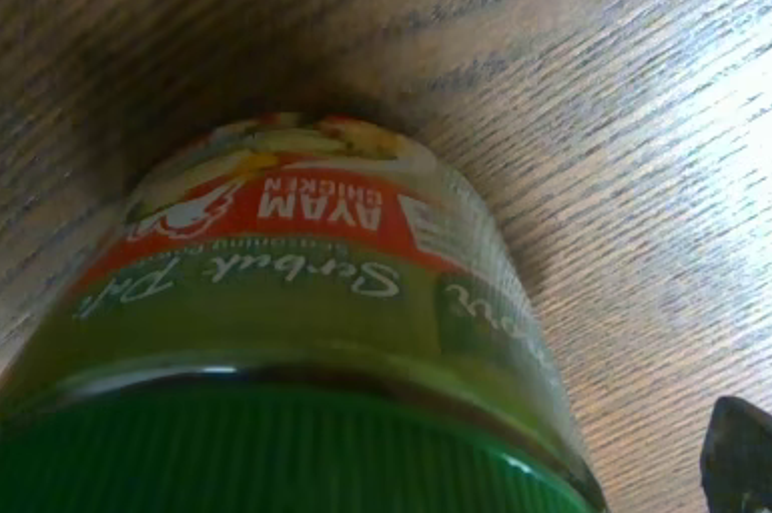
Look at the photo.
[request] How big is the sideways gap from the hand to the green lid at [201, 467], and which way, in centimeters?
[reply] Close to 1.1 cm left.
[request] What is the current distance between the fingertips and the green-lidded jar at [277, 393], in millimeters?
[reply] roughly 53 mm
